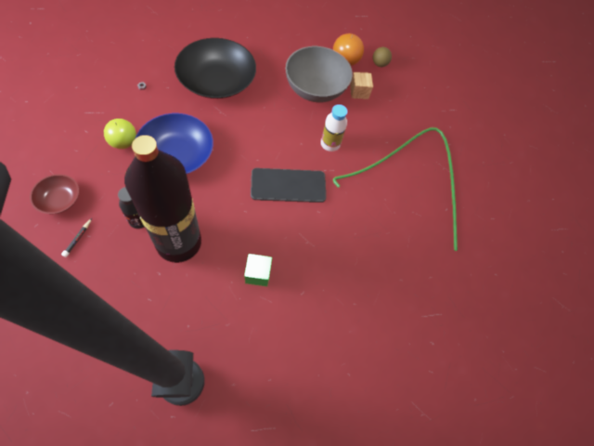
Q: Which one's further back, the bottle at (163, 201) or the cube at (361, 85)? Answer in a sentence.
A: I think the cube.
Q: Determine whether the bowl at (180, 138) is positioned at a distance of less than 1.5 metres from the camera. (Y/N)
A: Y.
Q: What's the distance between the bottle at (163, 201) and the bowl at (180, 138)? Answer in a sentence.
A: That's roughly 0.365 metres.
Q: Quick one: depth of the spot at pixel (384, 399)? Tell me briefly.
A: Roughly 0.749 metres.
